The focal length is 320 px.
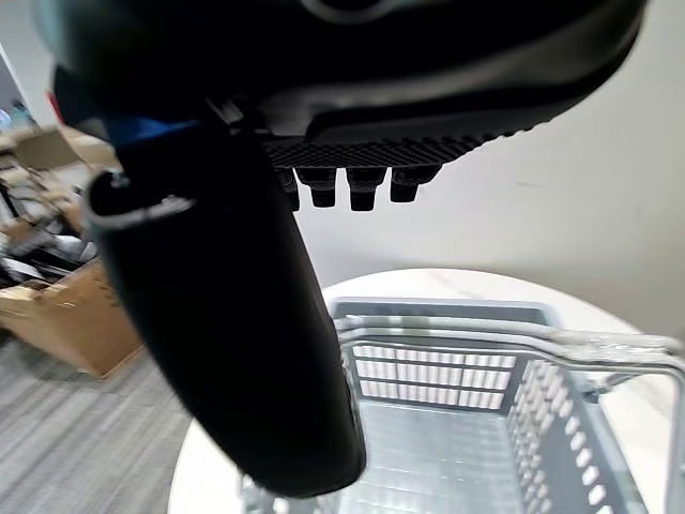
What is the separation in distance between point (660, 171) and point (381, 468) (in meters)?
0.608

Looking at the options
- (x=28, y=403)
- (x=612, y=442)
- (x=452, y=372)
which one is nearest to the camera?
(x=612, y=442)

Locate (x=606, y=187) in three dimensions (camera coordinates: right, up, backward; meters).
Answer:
(0.439, 0.134, -0.535)

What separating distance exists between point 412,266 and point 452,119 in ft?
2.286

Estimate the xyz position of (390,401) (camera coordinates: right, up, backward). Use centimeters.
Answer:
(6.8, -18.9, -46.0)

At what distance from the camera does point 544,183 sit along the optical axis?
0.561 m

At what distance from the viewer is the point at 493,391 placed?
406 millimetres

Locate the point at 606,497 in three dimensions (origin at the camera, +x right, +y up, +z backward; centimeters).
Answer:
(18.7, -16.3, -22.5)

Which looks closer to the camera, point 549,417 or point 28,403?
point 549,417

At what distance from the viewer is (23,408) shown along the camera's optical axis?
1.165m

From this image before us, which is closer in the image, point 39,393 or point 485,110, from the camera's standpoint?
point 485,110

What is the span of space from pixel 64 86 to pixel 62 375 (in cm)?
169.7

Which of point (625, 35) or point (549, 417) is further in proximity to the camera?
point (549, 417)

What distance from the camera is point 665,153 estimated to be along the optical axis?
1.584 ft

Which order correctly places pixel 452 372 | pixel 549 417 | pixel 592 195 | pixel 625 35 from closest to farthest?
1. pixel 625 35
2. pixel 549 417
3. pixel 452 372
4. pixel 592 195

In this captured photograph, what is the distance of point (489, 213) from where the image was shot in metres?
0.617

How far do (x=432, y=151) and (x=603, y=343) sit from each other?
0.263 metres

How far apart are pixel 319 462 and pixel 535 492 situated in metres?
0.382

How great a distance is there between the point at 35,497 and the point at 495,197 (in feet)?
4.751

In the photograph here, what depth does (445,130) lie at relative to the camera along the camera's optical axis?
0.196ft

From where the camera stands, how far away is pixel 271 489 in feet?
0.231

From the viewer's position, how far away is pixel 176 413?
1062 mm

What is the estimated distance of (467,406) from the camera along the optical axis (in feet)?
1.419
